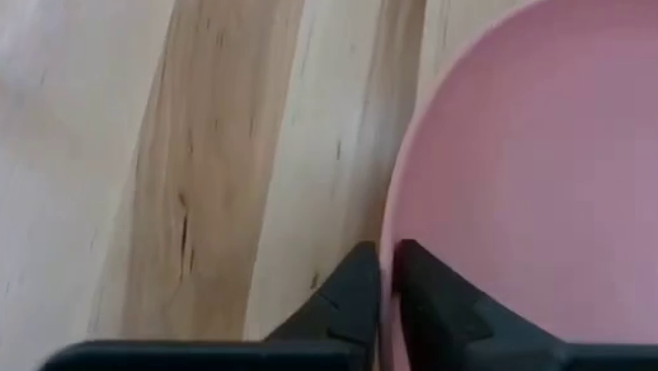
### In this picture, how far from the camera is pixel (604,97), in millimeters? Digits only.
127

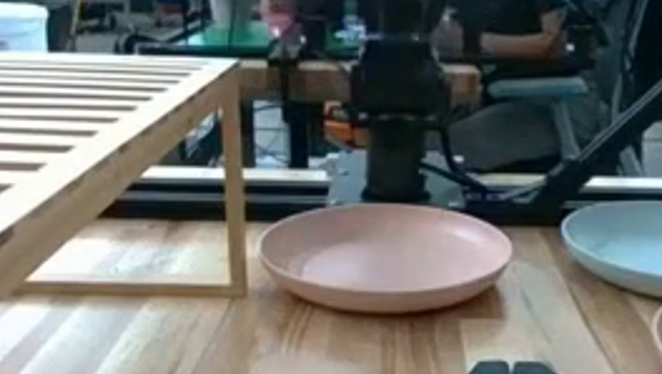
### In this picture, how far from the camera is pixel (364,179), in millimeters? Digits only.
827

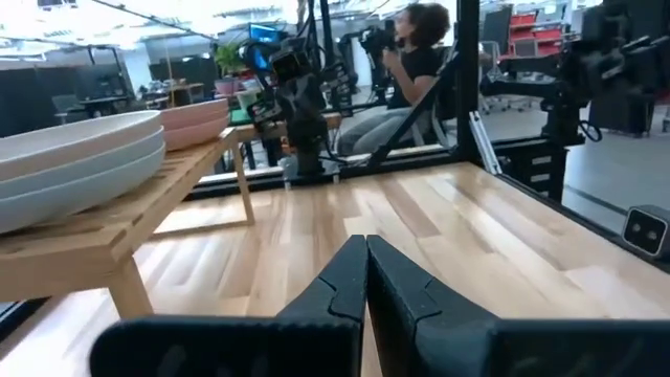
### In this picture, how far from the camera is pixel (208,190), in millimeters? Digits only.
766

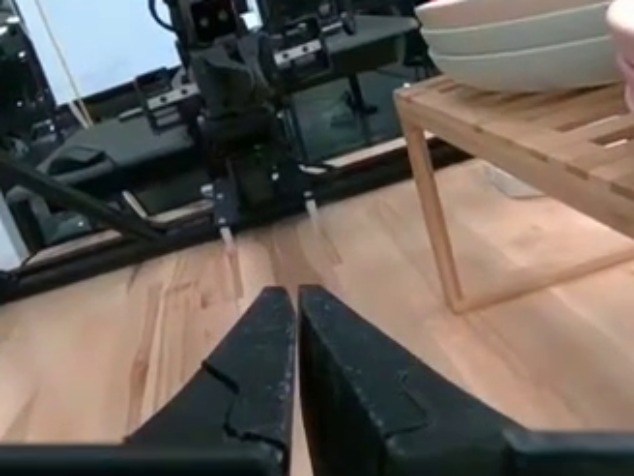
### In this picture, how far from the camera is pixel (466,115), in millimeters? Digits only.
329

